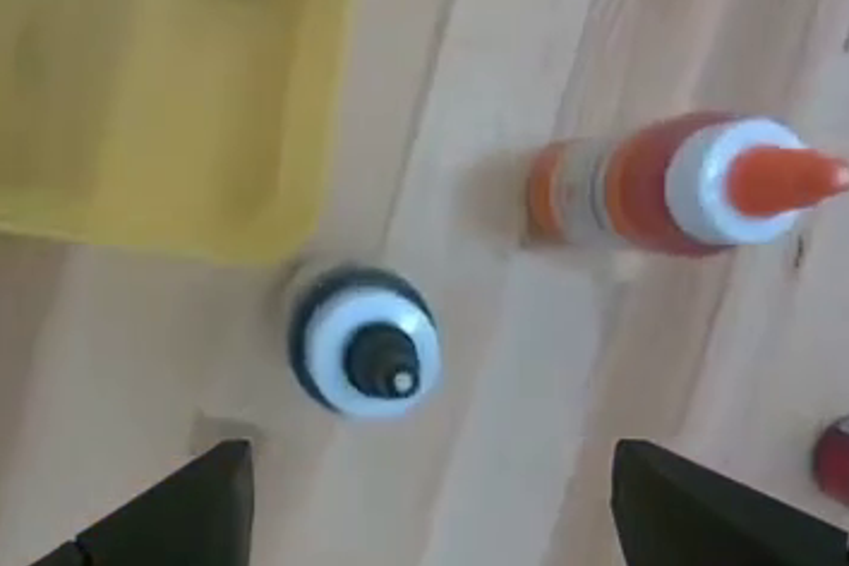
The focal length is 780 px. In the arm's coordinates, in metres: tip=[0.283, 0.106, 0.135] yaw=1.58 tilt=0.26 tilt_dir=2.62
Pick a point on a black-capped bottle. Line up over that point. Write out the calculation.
Black-capped bottle: at (363, 344)
Going straight down, the gripper lands at: (378, 390)
Gap right in the image ≈ -0.002 m
Gap up in the image ≈ 0.009 m
Image right, in the arm's axes = (cos(yaw), sin(yaw)) = (cos(1.58), sin(1.58)) = (-0.009, 1.000)
Image up, in the arm's axes = (-sin(yaw), cos(yaw)) = (-1.000, -0.009)
Move = gap right × image right + gap up × image up = -0.002 × (-0.009, 1.000) + 0.009 × (-1.000, -0.009) = (-0.009, -0.002) m
New position = tip + move = (0.283, 0.106) + (-0.009, -0.002) = (0.274, 0.104) m
Length of the move = √((-0.009)² + (-0.002)²) = 0.009 m
Lined up to begin with (within 0.02 m)? 0.009 < 0.02, so yes
